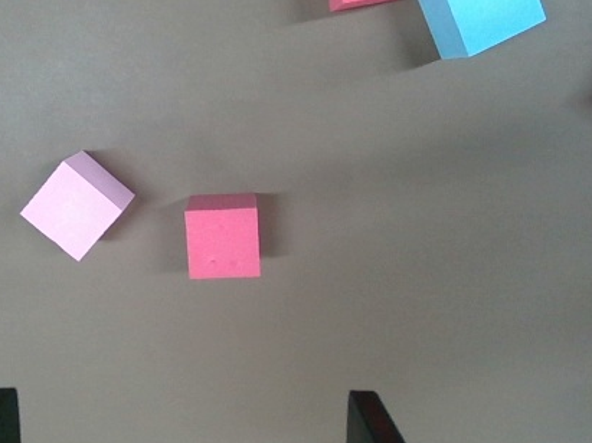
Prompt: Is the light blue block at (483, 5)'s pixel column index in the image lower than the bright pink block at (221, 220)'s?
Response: no

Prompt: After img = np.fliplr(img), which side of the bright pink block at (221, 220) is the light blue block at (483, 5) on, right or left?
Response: left

